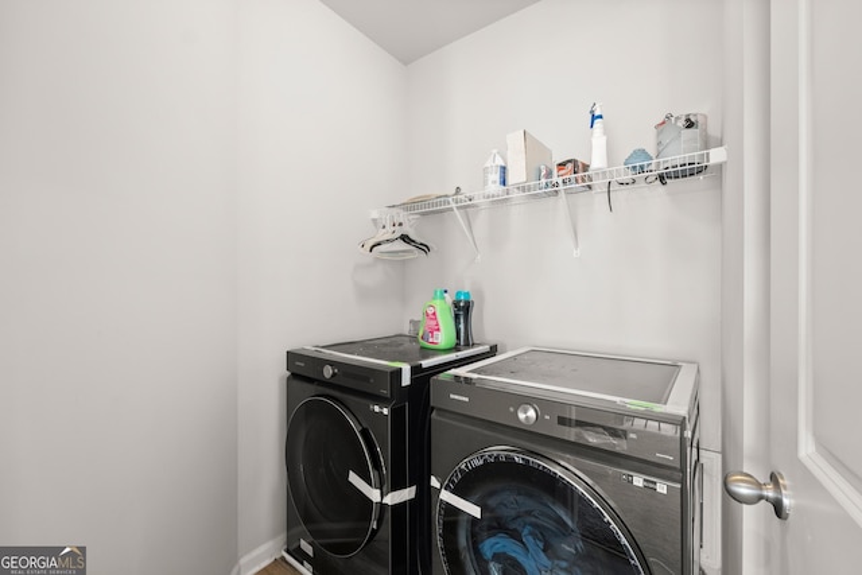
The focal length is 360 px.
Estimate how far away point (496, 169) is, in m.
1.79
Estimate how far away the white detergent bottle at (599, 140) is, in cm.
158.8
